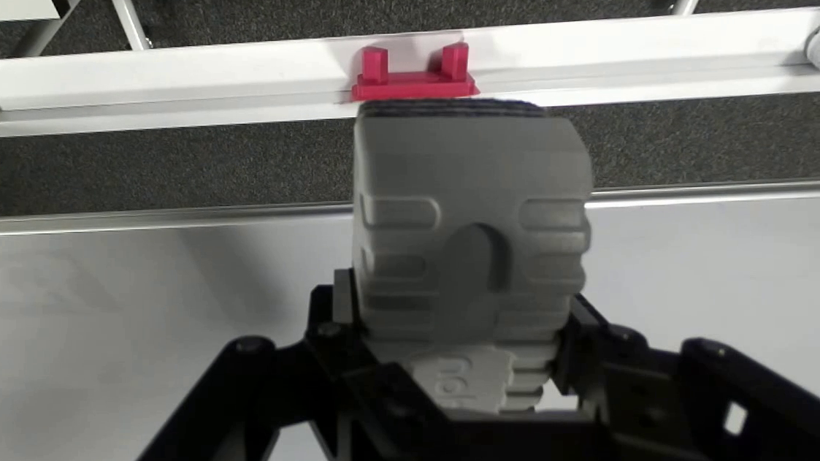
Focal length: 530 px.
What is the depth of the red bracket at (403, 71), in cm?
64.7
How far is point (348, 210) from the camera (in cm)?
53.8
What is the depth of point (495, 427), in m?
0.10
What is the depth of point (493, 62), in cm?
68.1
